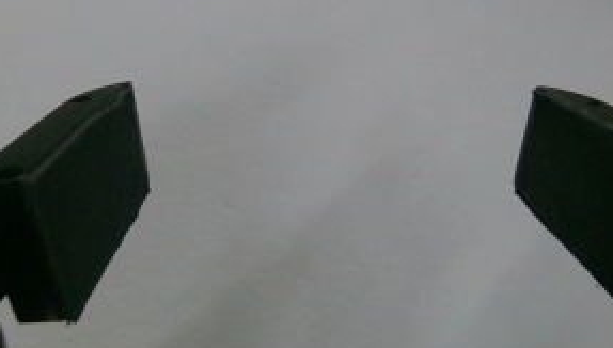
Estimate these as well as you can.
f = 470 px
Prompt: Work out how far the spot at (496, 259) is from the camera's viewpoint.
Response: 0.156 metres

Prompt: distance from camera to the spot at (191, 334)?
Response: 0.143 metres

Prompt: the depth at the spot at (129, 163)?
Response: 0.093 metres

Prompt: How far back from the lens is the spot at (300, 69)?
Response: 0.194 metres

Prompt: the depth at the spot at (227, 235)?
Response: 0.158 metres

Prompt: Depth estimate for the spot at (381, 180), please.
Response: 0.170 metres

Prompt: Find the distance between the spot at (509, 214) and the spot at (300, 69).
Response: 0.099 metres

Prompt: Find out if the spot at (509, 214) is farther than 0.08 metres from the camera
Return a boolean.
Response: True

